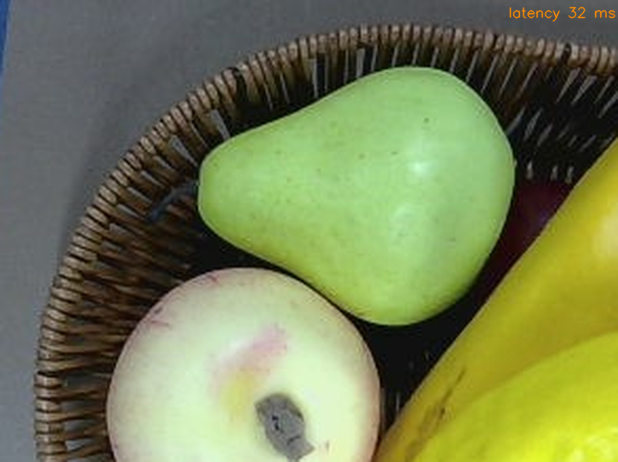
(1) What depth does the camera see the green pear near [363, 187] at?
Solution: 27.0 centimeters
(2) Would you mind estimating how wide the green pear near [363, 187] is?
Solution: 7.2 centimeters
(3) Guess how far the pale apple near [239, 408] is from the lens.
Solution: 26.5 centimeters
